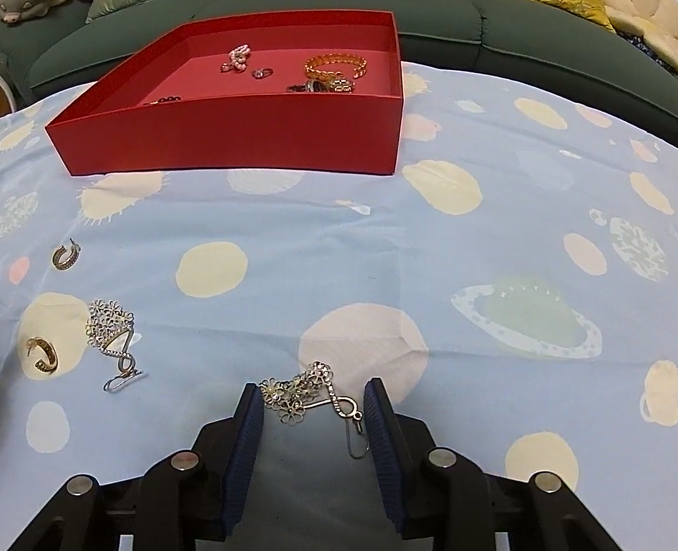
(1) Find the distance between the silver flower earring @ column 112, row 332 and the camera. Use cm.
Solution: Somewhere near 13.8 cm.
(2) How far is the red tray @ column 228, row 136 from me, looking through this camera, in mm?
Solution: I'd estimate 187 mm.
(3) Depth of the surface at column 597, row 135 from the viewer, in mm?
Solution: Approximately 252 mm.
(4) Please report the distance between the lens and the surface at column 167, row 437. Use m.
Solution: 0.112 m from the camera.
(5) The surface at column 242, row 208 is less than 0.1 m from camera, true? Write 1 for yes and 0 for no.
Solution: 0
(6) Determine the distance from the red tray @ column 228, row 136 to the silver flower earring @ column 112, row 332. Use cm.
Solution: approx 12.1 cm
